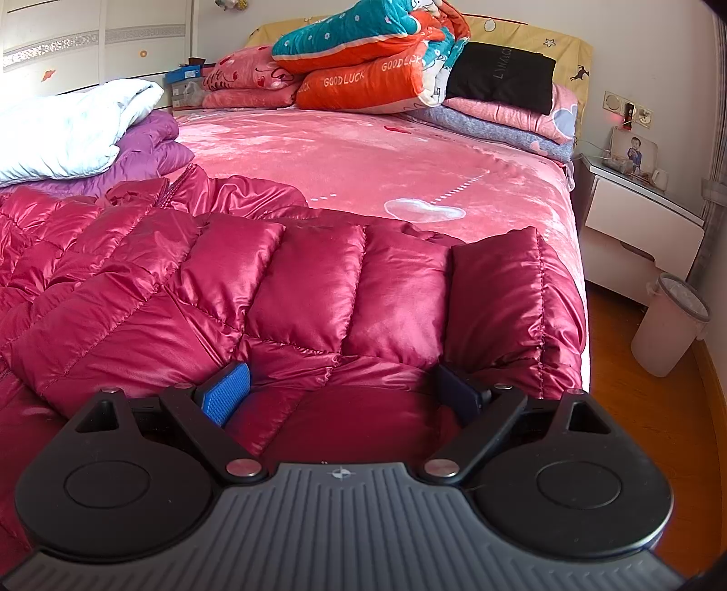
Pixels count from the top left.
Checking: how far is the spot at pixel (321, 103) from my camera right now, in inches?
42.5 in
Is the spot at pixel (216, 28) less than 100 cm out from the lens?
no
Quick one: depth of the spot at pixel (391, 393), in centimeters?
12.8 cm
